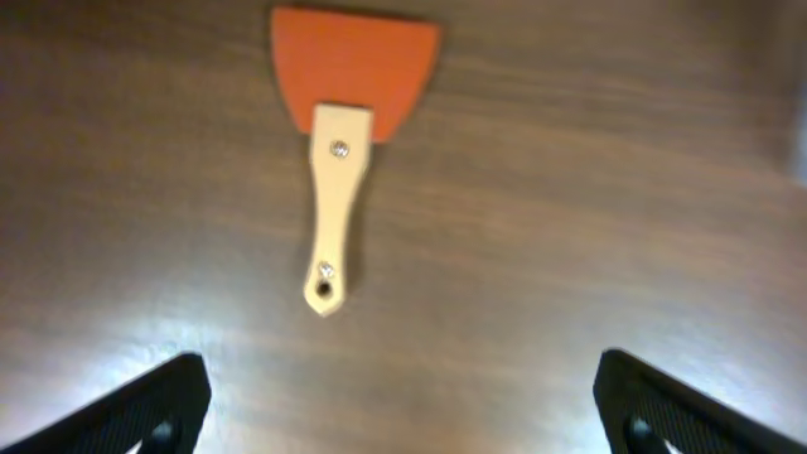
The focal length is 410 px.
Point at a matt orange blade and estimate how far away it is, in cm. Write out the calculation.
Pixel: (356, 57)
Edge pixels: (275, 67), (424, 84)
Span in the image = sqrt((424 - 275)^2 + (84 - 67)^2) = 150 px
Physical span: about 8.9 cm
Depth = focal length * physical span / span in the image = 410 * 8.9 / 150 = 24.3 cm
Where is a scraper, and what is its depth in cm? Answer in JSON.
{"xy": [338, 177], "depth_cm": 24.8}
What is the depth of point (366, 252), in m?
0.27
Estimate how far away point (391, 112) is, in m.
0.24
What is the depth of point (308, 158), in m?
0.26
